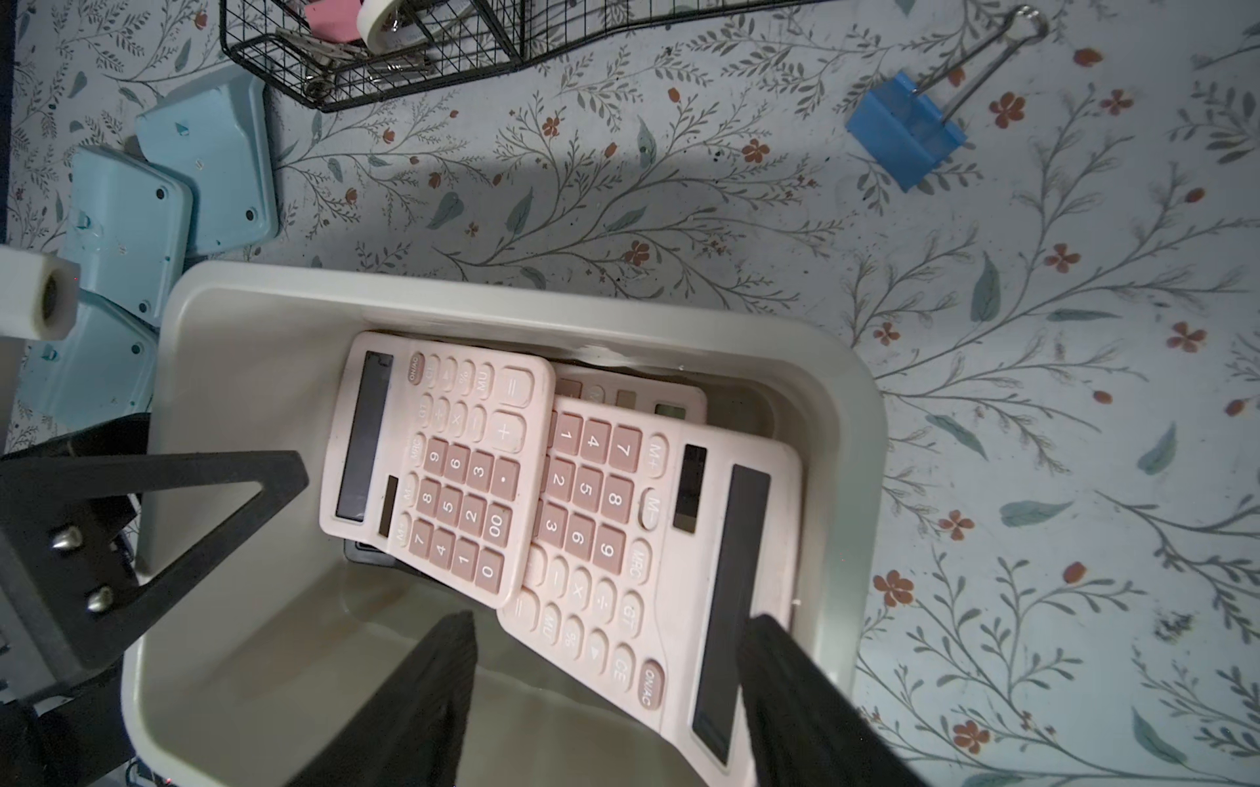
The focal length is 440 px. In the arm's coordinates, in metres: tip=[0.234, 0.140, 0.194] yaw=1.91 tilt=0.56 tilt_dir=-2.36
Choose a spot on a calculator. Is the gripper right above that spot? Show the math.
Calculator: pixel (667, 520)
Spot straight below the gripper: (668, 527)
Error right in the picture: about -0.001 m
Error up in the picture: about 0.003 m
Picture right, in the arm's axes = (cos(yaw), sin(yaw)) = (cos(1.91), sin(1.91)) = (-0.333, 0.943)
Picture up, in the arm's axes = (-sin(yaw), cos(yaw)) = (-0.943, -0.333)
Move = error right * picture right + error up * picture up = -0.001 * (-0.333, 0.943) + 0.003 * (-0.943, -0.333) = (-0.002, -0.002) m
Target = tip + move = (0.234, 0.140) + (-0.002, -0.002) = (0.232, 0.138) m
Length of the move = sqrt((-0.002)^2 + (-0.002)^2) = 0.003 m
Lined up (within 0.02 m)? 0.003 < 0.02, so yes
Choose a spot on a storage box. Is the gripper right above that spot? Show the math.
Storage box: pixel (251, 673)
Spot straight below the gripper: (668, 527)
Error right in the picture: about -0.219 m
Error up in the picture: about -0.087 m
Picture right, in the arm's axes = (cos(yaw), sin(yaw)) = (cos(1.91), sin(1.91)) = (-0.333, 0.943)
Picture up, in the arm's axes = (-sin(yaw), cos(yaw)) = (-0.943, -0.333)
Move = error right * picture right + error up * picture up = -0.219 * (-0.333, 0.943) + (-0.087) * (-0.943, -0.333) = (0.155, -0.178) m
Target = tip + move = (0.234, 0.140) + (0.155, -0.178) = (0.389, -0.038) m
Length of the move = sqrt(0.155^2 + (-0.178)^2) = 0.236 m
Lined up (within 0.02 m)? 0.236 >= 0.02, so no
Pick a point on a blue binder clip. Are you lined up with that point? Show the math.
Blue binder clip: pixel (912, 135)
Spot straight below the gripper: (668, 527)
Error right in the picture: about 0.117 m
Error up in the picture: about 0.177 m
Picture right, in the arm's axes = (cos(yaw), sin(yaw)) = (cos(1.91), sin(1.91)) = (-0.333, 0.943)
Picture up, in the arm's axes = (-sin(yaw), cos(yaw)) = (-0.943, -0.333)
Move = error right * picture right + error up * picture up = 0.117 * (-0.333, 0.943) + 0.177 * (-0.943, -0.333) = (-0.206, 0.051) m
Target = tip + move = (0.234, 0.140) + (-0.206, 0.051) = (0.028, 0.191) m
Length of the move = sqrt((-0.206)^2 + 0.051^2) = 0.212 m
Lined up (within 0.02 m)? 0.212 >= 0.02, so no
